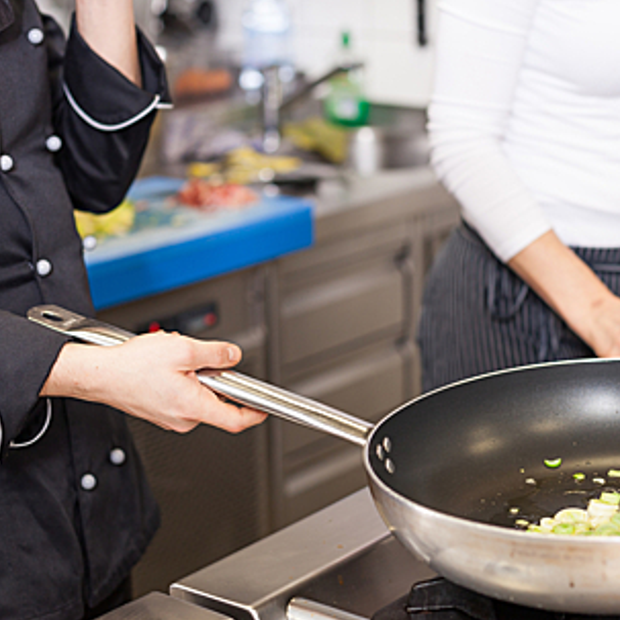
teleop here, will the green bottle fit between the pads at 0.2 metres open? (Y/N)
Y

Work out how long the green bottle is. No need to be exact.
approximately 0.2 metres

